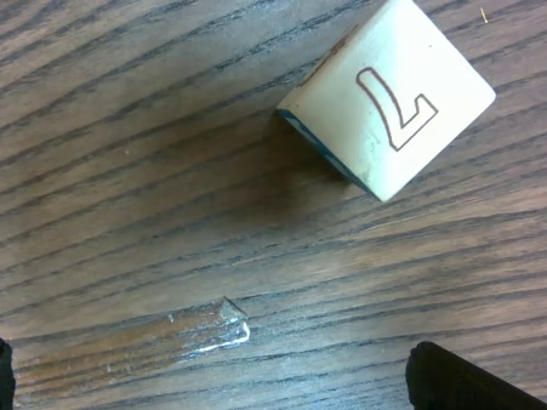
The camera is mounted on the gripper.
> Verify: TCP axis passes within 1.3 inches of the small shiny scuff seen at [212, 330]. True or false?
true
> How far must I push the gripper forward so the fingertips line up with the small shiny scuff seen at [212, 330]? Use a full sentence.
Measured along the approach axis, the fingertips are short of the small shiny scuff seen at [212, 330] by 1.1 inches.
